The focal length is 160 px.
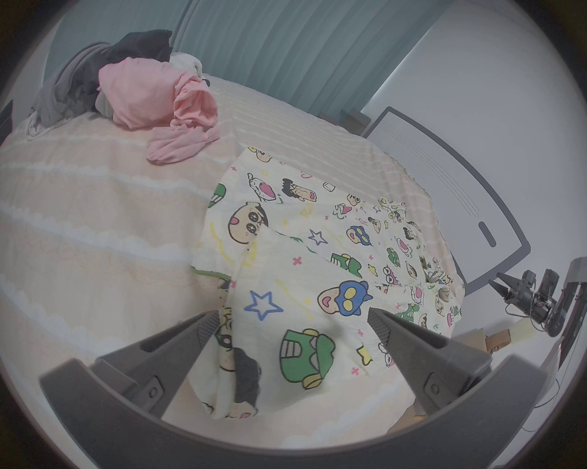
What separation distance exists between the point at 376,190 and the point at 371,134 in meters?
1.10

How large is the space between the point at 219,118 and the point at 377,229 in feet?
1.38

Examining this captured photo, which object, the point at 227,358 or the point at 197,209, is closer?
the point at 227,358

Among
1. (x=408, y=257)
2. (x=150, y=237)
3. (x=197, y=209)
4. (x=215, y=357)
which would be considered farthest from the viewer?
(x=408, y=257)

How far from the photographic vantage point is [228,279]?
11.9cm

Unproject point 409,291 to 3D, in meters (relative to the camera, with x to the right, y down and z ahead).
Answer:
(0.190, 0.092, 0.214)

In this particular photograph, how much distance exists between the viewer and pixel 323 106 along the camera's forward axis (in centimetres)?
129.0

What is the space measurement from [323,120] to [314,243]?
1.20 m

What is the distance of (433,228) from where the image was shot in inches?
21.53

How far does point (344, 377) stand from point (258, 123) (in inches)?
20.47

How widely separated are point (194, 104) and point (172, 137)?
8.0 cm

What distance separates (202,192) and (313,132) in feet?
2.09

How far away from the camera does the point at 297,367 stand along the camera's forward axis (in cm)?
9.0

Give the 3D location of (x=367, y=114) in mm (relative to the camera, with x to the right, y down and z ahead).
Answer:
(740, -1208, 1254)

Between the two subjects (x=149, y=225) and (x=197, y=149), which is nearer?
(x=149, y=225)

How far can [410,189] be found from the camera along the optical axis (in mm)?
601

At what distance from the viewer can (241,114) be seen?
36.4 cm

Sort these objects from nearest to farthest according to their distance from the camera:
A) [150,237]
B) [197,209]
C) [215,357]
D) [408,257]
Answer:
[215,357], [150,237], [197,209], [408,257]

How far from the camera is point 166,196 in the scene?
131 mm

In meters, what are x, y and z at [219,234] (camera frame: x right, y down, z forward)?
(-0.065, -0.001, 0.133)

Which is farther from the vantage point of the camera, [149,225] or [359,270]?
[359,270]

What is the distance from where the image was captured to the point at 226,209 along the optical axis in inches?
5.88

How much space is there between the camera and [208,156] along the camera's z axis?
0.637ft
